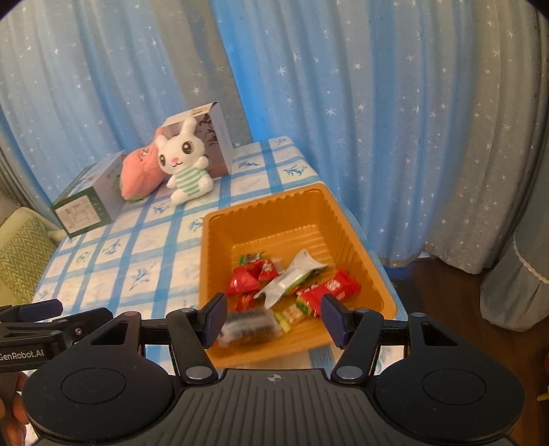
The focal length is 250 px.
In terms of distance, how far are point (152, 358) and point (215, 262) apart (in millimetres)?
174

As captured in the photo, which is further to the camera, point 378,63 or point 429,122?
point 429,122

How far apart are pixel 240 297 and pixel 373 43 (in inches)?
27.64

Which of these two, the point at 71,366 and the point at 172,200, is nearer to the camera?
the point at 71,366

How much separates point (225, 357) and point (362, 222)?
834mm

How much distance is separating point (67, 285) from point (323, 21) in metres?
0.952

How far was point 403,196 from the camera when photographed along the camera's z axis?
2.968 ft

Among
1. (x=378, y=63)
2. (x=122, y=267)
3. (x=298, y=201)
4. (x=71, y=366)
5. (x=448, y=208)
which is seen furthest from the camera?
(x=448, y=208)

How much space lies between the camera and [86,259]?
52.0 cm

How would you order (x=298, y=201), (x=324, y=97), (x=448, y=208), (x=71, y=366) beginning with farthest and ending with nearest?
(x=448, y=208) > (x=324, y=97) > (x=298, y=201) > (x=71, y=366)

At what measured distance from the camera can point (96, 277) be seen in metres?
0.467

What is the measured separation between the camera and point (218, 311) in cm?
11.1

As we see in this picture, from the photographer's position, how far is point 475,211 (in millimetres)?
859

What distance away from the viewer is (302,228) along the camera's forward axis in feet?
1.462

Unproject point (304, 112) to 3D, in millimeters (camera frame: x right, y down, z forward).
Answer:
(94, -384, 722)

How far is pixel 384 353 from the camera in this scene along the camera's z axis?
0.255m

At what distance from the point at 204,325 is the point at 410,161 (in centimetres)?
92.5

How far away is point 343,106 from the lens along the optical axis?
682 millimetres

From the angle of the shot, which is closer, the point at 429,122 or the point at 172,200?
the point at 172,200

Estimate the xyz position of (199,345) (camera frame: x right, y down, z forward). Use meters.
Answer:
(-0.022, 0.032, 0.070)

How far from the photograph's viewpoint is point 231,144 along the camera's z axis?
720 millimetres

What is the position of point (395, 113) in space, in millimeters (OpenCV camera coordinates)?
(387, -397, 686)

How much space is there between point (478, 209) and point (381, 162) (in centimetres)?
53.6
